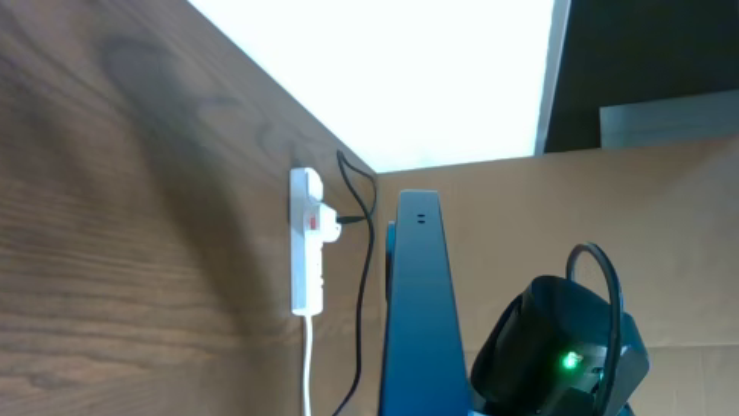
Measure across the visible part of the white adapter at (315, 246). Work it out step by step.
True span ≈ 20.4 cm
Endpoints: (315, 172), (315, 314)
Span in pixels = 314 - 172 = 142 px
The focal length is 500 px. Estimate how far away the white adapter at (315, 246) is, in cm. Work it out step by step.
Depth = focal length · true span / span in pixels = 500 · 20.4 / 142 = 71.8 cm
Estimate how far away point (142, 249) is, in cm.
40.8
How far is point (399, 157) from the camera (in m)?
1.012
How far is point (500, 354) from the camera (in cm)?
26.7
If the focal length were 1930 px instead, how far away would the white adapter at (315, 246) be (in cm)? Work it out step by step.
Depth = focal length · true span / span in pixels = 1930 · 20.4 / 142 = 277.3 cm
